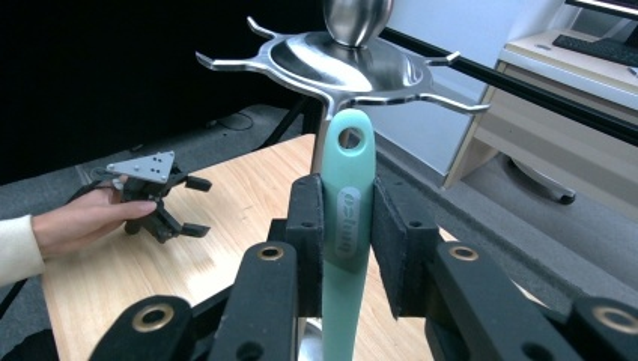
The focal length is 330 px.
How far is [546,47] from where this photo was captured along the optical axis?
1.24m

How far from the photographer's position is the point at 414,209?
0.08m

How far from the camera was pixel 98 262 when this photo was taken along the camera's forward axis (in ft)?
1.60

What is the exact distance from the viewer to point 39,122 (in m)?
1.27

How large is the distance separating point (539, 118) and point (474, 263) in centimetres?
146.9

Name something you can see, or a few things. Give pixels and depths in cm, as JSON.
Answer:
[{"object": "steel rack", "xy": [339, 63], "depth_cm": 14.1}, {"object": "mint-green spatula", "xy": [346, 226], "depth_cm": 10.9}]

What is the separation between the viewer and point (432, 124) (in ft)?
5.18

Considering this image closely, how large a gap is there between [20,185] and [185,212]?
1388 mm

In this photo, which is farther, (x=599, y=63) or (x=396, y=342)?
(x=599, y=63)

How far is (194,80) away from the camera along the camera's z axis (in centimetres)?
161.4

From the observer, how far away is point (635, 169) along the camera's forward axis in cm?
109.2

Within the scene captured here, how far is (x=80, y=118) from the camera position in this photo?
1357mm

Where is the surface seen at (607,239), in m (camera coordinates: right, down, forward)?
(1.367, 0.277, 1.529)

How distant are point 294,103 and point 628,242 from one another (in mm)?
1927

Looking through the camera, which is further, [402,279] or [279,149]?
[279,149]

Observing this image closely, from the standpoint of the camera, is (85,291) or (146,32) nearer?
(85,291)

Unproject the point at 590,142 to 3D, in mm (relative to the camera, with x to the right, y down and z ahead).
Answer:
(976, -140, 1157)

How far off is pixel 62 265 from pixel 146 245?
0.11 meters
